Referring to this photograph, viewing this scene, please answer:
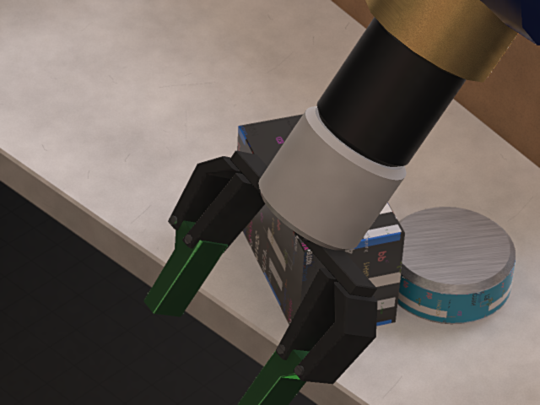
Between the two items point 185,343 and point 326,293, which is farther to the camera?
point 185,343

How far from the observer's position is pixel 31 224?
111.28 inches

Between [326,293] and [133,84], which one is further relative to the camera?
[133,84]

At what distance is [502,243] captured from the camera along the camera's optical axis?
1516 mm

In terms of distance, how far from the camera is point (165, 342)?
2.679 m

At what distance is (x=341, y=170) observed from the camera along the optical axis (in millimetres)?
1054

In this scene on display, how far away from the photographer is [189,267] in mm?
1130

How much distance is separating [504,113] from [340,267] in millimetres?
599

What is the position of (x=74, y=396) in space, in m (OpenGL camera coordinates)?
(-0.220, -0.219, -2.606)

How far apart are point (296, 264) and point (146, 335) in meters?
1.247

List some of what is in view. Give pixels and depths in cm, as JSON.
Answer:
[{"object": "can", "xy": [455, 266], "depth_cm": 149.7}]

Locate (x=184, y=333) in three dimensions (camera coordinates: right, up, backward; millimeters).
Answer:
(-100, -153, -2692)

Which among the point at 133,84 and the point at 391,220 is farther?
the point at 133,84

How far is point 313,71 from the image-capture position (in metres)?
1.707

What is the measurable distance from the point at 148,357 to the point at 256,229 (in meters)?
1.146

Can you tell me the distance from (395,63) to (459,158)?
1.983ft

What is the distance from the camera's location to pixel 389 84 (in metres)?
1.041

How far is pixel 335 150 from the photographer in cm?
105.3
